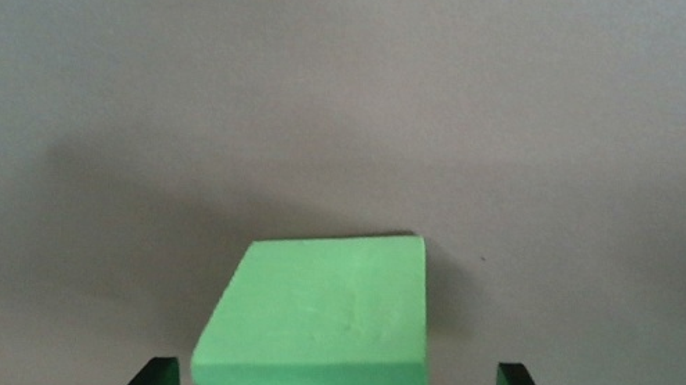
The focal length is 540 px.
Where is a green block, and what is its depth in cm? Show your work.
Position in the image: (311, 352)
Endpoints: (194, 379), (426, 373)
Size in pixels = sqrt((426 - 194)^2 + (379 - 373)^2) = 232 px
True size: about 5.5 cm
Depth = focal length * true size / size in pixels = 540 * 5.5 / 232 = 12.8 cm
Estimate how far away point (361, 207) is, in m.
0.186
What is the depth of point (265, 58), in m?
0.169
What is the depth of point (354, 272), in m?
0.163
